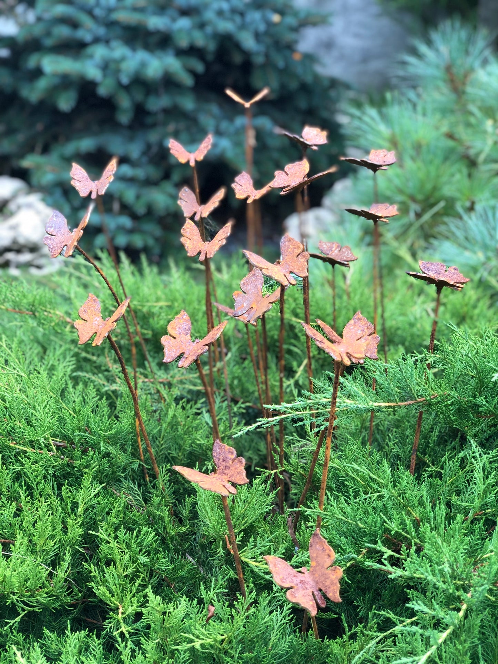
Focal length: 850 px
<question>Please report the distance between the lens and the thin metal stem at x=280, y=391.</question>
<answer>Roughly 118.7 centimeters.</answer>
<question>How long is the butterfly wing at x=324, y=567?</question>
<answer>around 7.7 centimeters</answer>
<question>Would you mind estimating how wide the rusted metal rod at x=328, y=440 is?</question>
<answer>Somewhere near 0.6 centimeters.</answer>
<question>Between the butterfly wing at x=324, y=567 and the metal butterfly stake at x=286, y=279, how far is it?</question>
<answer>~31.3 centimeters</answer>
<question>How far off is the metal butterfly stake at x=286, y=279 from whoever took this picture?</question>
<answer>Around 94.9 centimeters.</answer>
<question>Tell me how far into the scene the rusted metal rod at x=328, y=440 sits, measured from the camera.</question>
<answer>Close to 95.7 centimeters.</answer>
